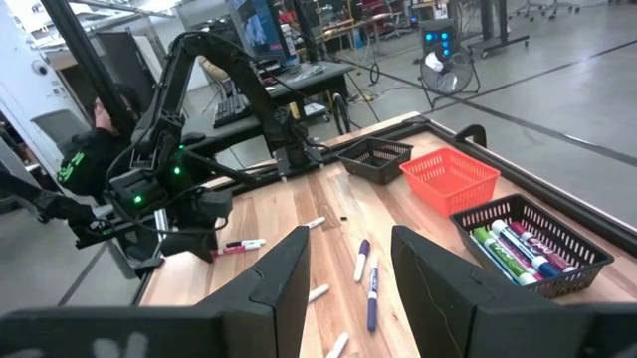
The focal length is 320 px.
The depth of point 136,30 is 4363 millimeters.
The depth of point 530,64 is 3712 millimeters.
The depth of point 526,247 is 423 millimeters.
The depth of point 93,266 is 2568 millimeters.
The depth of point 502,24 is 4416 millimeters.
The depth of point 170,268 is 659 millimeters.
